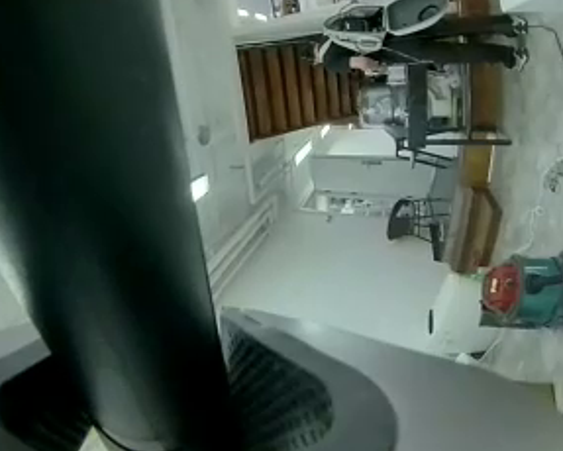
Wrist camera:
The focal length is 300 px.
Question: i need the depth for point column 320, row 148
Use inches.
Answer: About 265.0 in from the camera.

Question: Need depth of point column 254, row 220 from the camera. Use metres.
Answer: I'd say 3.925 m.

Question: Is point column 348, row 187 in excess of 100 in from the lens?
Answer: yes

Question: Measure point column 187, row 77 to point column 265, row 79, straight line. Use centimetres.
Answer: Around 140.2 cm.

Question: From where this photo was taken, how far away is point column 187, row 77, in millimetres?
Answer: Looks like 2747 mm.

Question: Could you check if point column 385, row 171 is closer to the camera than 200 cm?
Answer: no

